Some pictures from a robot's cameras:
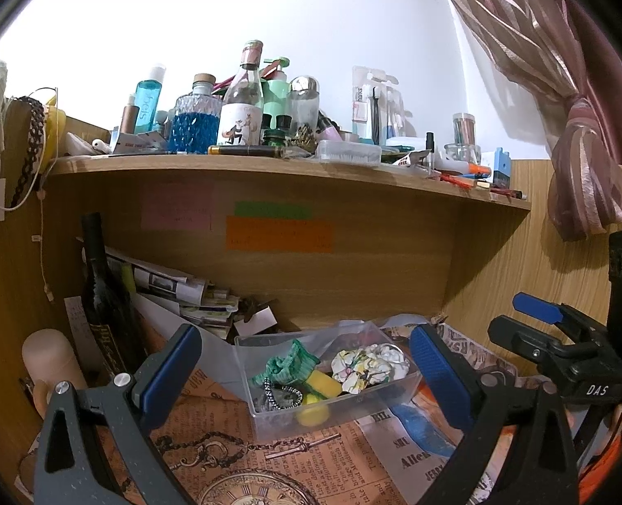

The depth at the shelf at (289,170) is 9.6 inches.
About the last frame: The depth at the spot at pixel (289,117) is 11.5 inches.
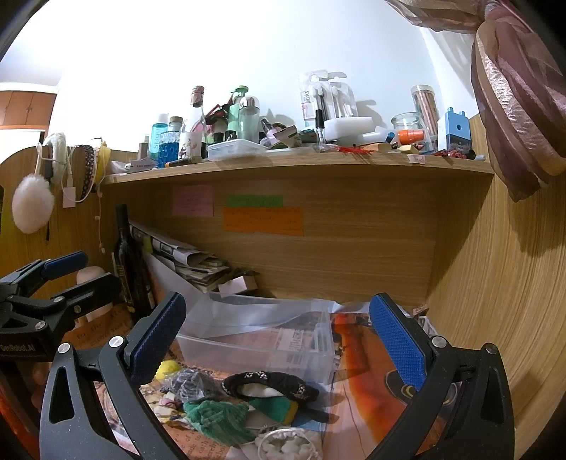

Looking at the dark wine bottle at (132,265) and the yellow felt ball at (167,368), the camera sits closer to the yellow felt ball.
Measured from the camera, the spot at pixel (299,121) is 18.6 inches away.
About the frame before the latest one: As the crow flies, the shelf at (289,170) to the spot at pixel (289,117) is 4.2 inches.
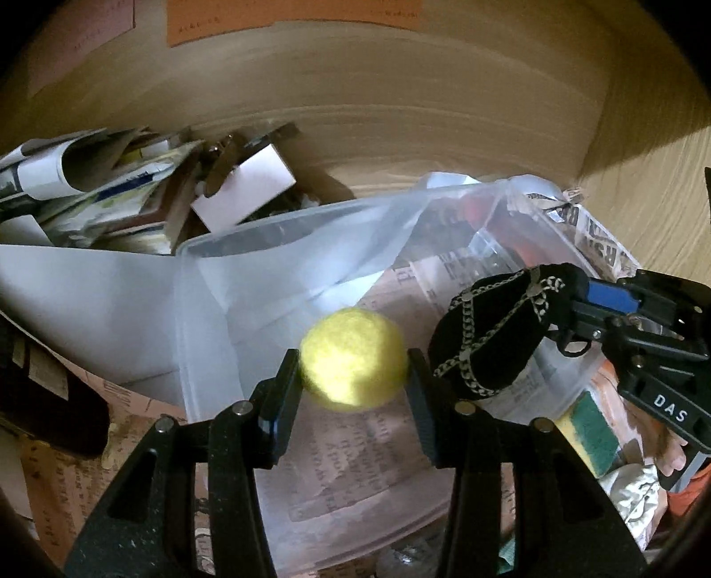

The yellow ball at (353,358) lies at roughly 3.8 inches from the camera.
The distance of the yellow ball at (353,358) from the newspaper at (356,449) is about 3.4 inches.
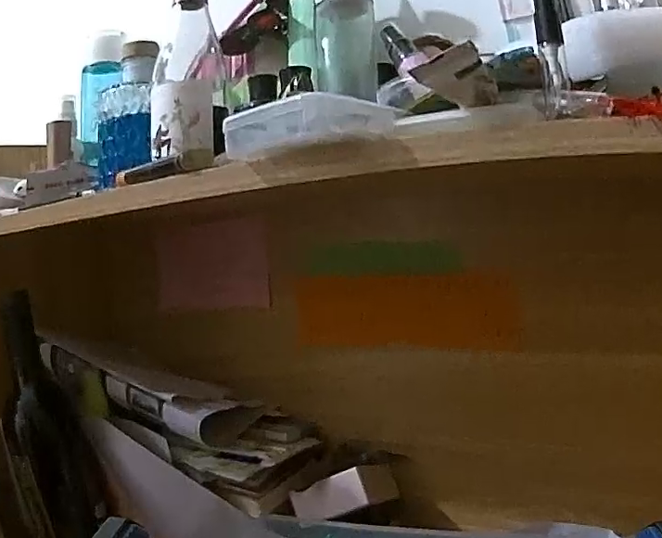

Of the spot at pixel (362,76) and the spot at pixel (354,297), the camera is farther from the spot at pixel (354,297).
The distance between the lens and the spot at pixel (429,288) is 18.9 inches.
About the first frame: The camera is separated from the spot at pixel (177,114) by 9.3 inches.
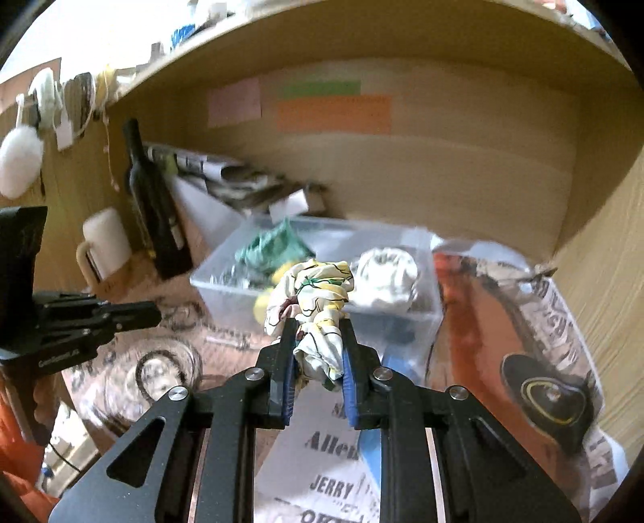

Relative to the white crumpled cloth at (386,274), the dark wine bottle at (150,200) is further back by 4.9 inches.
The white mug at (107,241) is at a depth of 12.6 inches.
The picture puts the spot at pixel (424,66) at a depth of 9.7 inches.
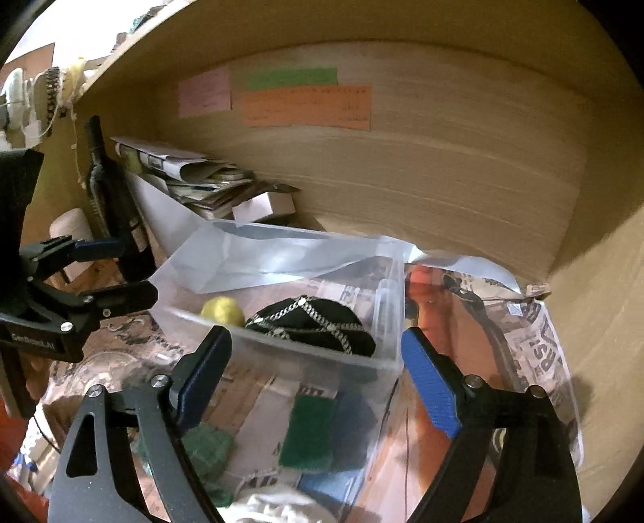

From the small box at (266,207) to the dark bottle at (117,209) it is 9.6 inches.
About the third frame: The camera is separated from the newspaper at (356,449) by 5.7 inches.
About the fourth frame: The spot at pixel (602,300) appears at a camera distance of 16.1 inches.
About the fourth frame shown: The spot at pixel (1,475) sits 18.8 inches from the camera.
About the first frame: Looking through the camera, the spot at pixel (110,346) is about 8.7 inches away.
